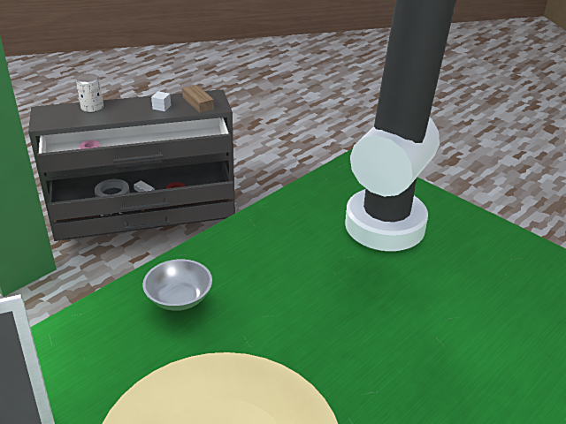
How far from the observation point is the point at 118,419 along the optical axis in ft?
2.161

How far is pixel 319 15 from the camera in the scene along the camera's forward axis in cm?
394.1

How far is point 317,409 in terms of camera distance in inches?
26.50

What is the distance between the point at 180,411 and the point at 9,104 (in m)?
1.441

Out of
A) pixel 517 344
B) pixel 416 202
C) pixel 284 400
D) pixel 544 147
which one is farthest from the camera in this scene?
pixel 544 147

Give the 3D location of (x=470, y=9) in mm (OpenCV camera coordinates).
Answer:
(1168, -1267, 4159)

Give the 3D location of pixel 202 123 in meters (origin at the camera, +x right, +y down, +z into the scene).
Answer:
(-0.277, -0.307, 2.303)

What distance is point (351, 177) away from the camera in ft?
3.435

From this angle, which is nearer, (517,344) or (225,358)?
(225,358)

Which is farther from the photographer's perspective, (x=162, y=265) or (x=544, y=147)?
(x=544, y=147)

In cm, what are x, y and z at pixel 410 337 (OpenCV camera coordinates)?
(14.9, 14.7, 77.5)

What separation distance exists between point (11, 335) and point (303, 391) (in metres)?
0.302

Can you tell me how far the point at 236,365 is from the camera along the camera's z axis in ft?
2.355

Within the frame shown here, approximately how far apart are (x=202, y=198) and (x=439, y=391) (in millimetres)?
1612

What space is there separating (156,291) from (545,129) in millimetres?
2711

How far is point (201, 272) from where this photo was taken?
2.720ft

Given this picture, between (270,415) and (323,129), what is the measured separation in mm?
2459

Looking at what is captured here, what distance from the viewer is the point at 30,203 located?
2.053m

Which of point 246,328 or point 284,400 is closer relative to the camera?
point 284,400

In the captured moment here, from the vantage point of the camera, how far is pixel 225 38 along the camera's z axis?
3.884 metres

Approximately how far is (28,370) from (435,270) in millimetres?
526

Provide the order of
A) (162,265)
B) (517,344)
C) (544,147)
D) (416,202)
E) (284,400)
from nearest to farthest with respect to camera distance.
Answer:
(284,400) → (517,344) → (162,265) → (416,202) → (544,147)

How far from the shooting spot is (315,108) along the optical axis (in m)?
3.226
